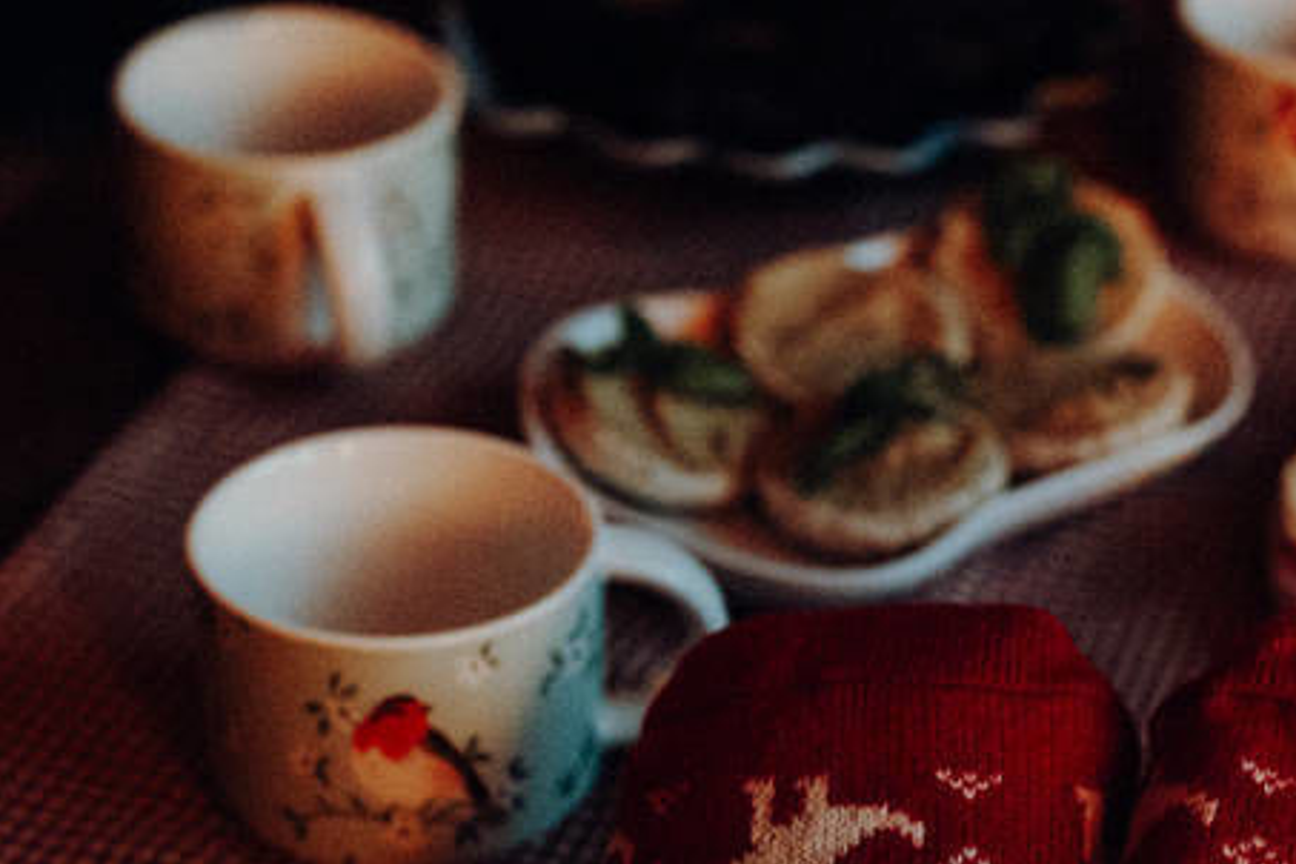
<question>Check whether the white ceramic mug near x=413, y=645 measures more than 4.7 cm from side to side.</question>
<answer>Yes.</answer>
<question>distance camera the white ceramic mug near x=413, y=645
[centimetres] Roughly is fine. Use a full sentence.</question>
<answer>Measured from the camera, the white ceramic mug near x=413, y=645 is 84 cm away.</answer>
